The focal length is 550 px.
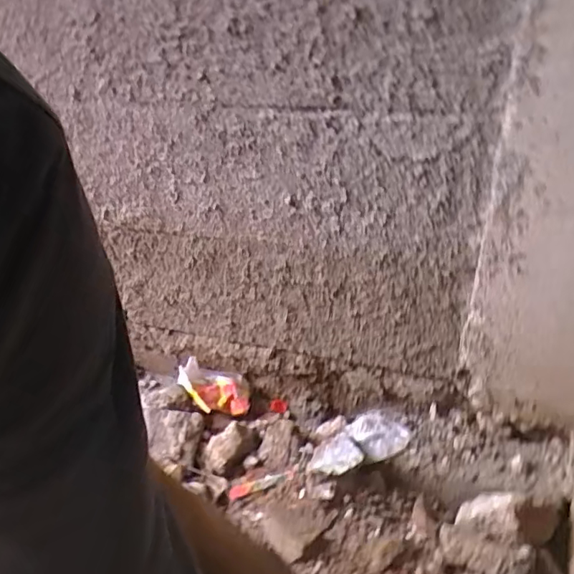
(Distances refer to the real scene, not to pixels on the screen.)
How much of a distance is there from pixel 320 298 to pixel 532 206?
1.082ft

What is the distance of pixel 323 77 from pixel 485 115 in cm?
19.5

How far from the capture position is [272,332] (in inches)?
36.50

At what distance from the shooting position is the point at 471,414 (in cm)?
87.5

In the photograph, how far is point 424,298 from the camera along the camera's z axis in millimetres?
795

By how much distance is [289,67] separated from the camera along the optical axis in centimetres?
67.6

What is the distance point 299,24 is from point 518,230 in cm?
36.7

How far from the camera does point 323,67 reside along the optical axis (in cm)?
66.0

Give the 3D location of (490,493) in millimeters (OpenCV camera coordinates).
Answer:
(289, 293, 778)

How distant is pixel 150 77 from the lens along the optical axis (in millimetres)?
749

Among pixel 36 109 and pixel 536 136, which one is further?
pixel 536 136

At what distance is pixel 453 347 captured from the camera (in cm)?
81.9

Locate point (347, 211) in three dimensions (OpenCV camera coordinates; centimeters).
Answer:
(8.4, -10.4, 75.7)

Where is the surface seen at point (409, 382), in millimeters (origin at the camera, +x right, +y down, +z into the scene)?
(199, 155, 888)

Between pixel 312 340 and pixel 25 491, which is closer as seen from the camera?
pixel 25 491

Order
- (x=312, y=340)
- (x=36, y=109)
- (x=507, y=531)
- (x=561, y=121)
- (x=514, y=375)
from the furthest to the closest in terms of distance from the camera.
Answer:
(x=312, y=340) > (x=514, y=375) > (x=507, y=531) > (x=561, y=121) > (x=36, y=109)

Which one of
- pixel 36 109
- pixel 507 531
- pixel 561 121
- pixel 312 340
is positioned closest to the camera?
pixel 36 109

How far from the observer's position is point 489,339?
0.78 meters

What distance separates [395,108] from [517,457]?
1.746 feet

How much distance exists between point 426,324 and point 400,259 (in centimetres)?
11.5

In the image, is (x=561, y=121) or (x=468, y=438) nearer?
(x=561, y=121)

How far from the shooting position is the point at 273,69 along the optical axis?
0.69 metres

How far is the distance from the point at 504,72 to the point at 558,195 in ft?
0.52
